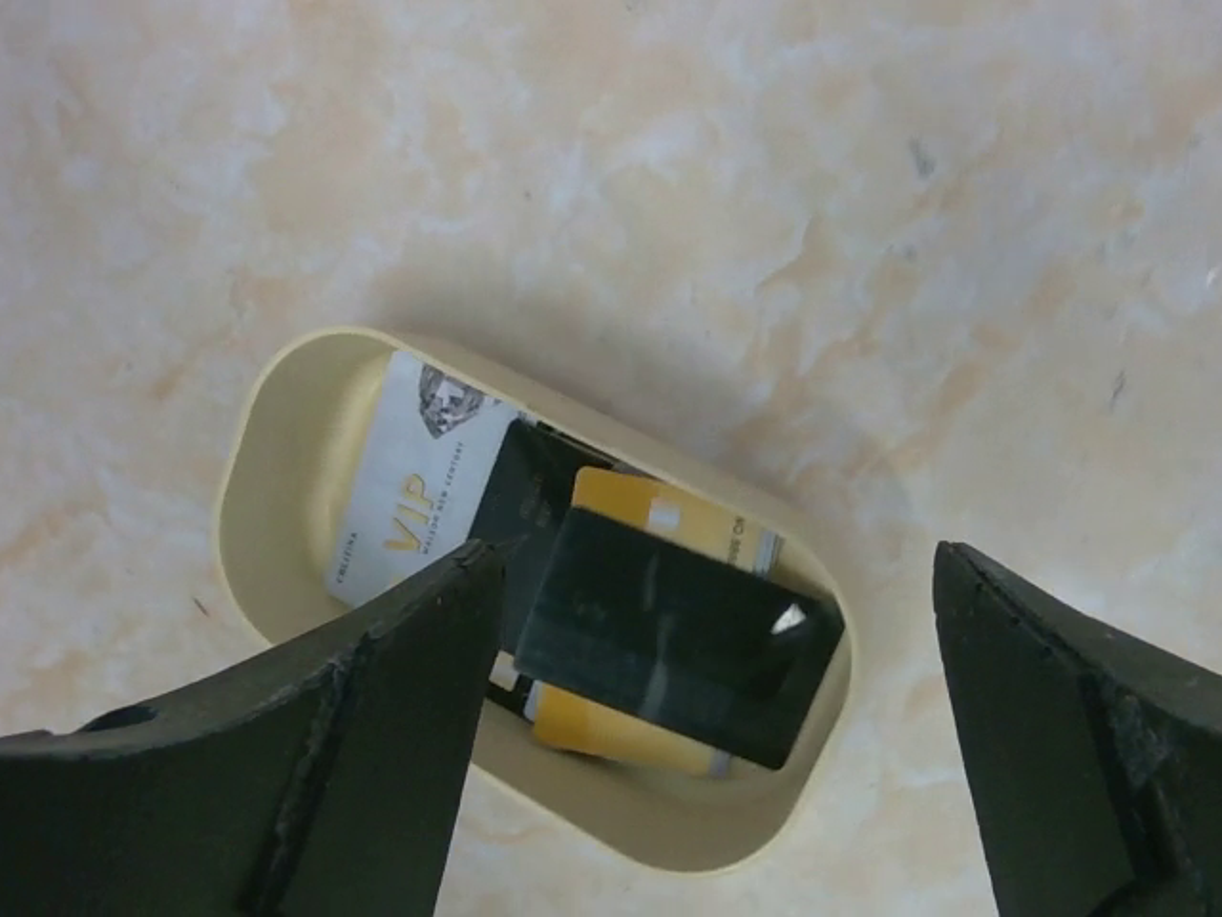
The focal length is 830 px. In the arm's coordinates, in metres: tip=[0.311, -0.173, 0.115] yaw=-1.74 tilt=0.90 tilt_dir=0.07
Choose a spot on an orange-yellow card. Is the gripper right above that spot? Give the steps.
Orange-yellow card: at (667, 516)
Going straight down, the gripper lands at: (786, 533)
Offset right in the picture ~ -0.036 m
Offset up in the picture ~ 0.002 m
Picture right, in the arm's axes = (cos(yaw), sin(yaw)) = (cos(-1.74), sin(-1.74)) = (-0.168, -0.986)
Picture up, in the arm's axes = (-sin(yaw), cos(yaw)) = (0.986, -0.168)
Move = offset right * picture right + offset up * picture up = -0.036 * (-0.168, -0.986) + 0.002 * (0.986, -0.168) = (0.008, 0.035) m
New position = tip + move = (0.311, -0.173) + (0.008, 0.035) = (0.319, -0.138) m
Length of the move = sqrt(0.008**2 + 0.035**2) = 0.036 m
Lined up (within 0.02 m)? 0.036 >= 0.02, so no
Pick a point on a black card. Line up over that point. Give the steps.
Black card: at (676, 631)
Going straight down, the gripper lands at: (786, 533)
Offset right in the picture ~ -0.034 m
Offset up in the picture ~ -0.030 m
Picture right, in the arm's axes = (cos(yaw), sin(yaw)) = (cos(-1.74), sin(-1.74)) = (-0.168, -0.986)
Picture up, in the arm's axes = (-sin(yaw), cos(yaw)) = (0.986, -0.168)
Move = offset right * picture right + offset up * picture up = -0.034 * (-0.168, -0.986) + (-0.030) * (0.986, -0.168) = (-0.024, 0.039) m
New position = tip + move = (0.311, -0.173) + (-0.024, 0.039) = (0.287, -0.134) m
Length of the move = sqrt((-0.024)**2 + 0.039**2) = 0.046 m
Lined up to begin with (within 0.02 m)? 0.046 >= 0.02, so no
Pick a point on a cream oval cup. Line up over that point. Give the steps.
Cream oval cup: at (285, 478)
Going straight down, the gripper lands at: (786, 533)
Offset right in the picture ~ -0.161 m
Offset up in the picture ~ 0.011 m
Picture right, in the arm's axes = (cos(yaw), sin(yaw)) = (cos(-1.74), sin(-1.74)) = (-0.168, -0.986)
Picture up, in the arm's axes = (-sin(yaw), cos(yaw)) = (0.986, -0.168)
Move = offset right * picture right + offset up * picture up = -0.161 * (-0.168, -0.986) + 0.011 * (0.986, -0.168) = (0.038, 0.157) m
New position = tip + move = (0.311, -0.173) + (0.038, 0.157) = (0.349, -0.016) m
Length of the move = sqrt(0.038**2 + 0.157**2) = 0.162 m
Lined up to begin with (within 0.02 m)? 0.162 >= 0.02, so no
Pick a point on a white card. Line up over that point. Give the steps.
White card: at (409, 478)
Going straight down, the gripper lands at: (786, 533)
Offset right in the picture ~ -0.125 m
Offset up in the picture ~ 0.011 m
Picture right, in the arm's axes = (cos(yaw), sin(yaw)) = (cos(-1.74), sin(-1.74)) = (-0.168, -0.986)
Picture up, in the arm's axes = (-sin(yaw), cos(yaw)) = (0.986, -0.168)
Move = offset right * picture right + offset up * picture up = -0.125 * (-0.168, -0.986) + 0.011 * (0.986, -0.168) = (0.032, 0.121) m
New position = tip + move = (0.311, -0.173) + (0.032, 0.121) = (0.343, -0.052) m
Length of the move = sqrt(0.032**2 + 0.121**2) = 0.125 m
Lined up to begin with (within 0.02 m)? 0.125 >= 0.02, so no
